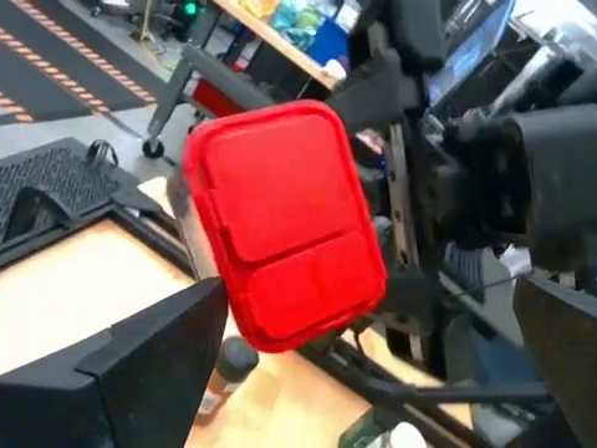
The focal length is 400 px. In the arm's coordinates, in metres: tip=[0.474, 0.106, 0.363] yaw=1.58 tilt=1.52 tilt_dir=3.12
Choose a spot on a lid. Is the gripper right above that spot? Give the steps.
Lid: at (274, 188)
Going straight down, the gripper lands: below the image
Error right in the image ≈ -0.036 m
Error up in the image ≈ 0.013 m
Image right, in the arm's axes = (cos(yaw), sin(yaw)) = (cos(1.58), sin(1.58)) = (-0.009, 1.000)
Image up, in the arm's axes = (-sin(yaw), cos(yaw)) = (-1.000, -0.009)
Move = error right × image right + error up × image up = -0.036 × (-0.009, 1.000) + 0.013 × (-1.000, -0.009) = (-0.013, -0.036) m
New position = tip + move = (0.474, 0.106) + (-0.013, -0.036) = (0.461, 0.070) m
Distance to move = √((-0.013)² + (-0.036)²) = 0.038 m
Lined up (within 0.02 m)? 0.038 ≥ 0.02, so no
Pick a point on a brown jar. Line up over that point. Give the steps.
Brown jar: at (239, 356)
Going straight down, the gripper lands: below the image
Error right in the image ≈ 0.041 m
Error up in the image ≈ 0.233 m
Image right, in the arm's axes = (cos(yaw), sin(yaw)) = (cos(1.58), sin(1.58)) = (-0.009, 1.000)
Image up, in the arm's axes = (-sin(yaw), cos(yaw)) = (-1.000, -0.009)
Move = error right × image right + error up × image up = 0.041 × (-0.009, 1.000) + 0.233 × (-1.000, -0.009) = (-0.233, 0.039) m
New position = tip + move = (0.474, 0.106) + (-0.233, 0.039) = (0.241, 0.145) m
Distance to move = √((-0.233)² + 0.039²) = 0.236 m
Already lined up (within 0.02 m)? 0.236 ≥ 0.02, so no
